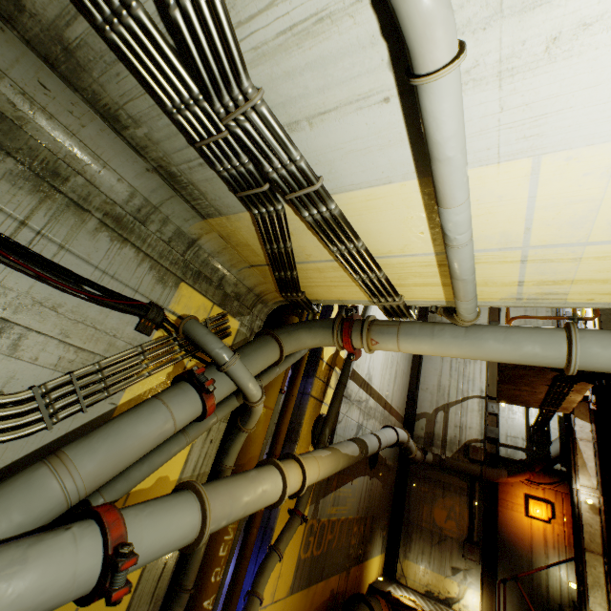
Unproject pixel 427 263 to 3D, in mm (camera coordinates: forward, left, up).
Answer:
(3572, -1423, 486)

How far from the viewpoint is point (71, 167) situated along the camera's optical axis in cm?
311

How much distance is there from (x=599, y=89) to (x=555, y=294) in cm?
231

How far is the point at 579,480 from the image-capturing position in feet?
30.8

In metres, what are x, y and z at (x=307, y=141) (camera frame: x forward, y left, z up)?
(2.57, -0.02, 1.38)

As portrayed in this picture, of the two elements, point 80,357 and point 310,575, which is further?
point 310,575

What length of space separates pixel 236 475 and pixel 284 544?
3109mm

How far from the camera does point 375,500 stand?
11.5 metres

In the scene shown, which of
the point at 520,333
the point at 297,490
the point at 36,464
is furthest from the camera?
the point at 297,490

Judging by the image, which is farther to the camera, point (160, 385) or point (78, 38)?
point (160, 385)

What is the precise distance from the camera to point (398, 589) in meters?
11.3

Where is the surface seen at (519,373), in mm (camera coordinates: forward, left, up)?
(8234, -5777, -1840)

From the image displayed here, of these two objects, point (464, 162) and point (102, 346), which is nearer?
point (464, 162)

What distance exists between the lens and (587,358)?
3484 mm

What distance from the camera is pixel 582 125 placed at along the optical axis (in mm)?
1932

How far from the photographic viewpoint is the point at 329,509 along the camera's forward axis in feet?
27.0

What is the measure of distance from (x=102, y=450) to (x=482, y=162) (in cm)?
402

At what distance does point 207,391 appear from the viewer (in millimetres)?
3566

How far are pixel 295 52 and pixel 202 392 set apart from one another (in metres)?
3.32

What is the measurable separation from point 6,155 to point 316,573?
9.91 m

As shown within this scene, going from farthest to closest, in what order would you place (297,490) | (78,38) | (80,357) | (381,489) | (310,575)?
1. (381,489)
2. (310,575)
3. (297,490)
4. (80,357)
5. (78,38)

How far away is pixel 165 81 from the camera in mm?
2350

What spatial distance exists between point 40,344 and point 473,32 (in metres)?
4.14
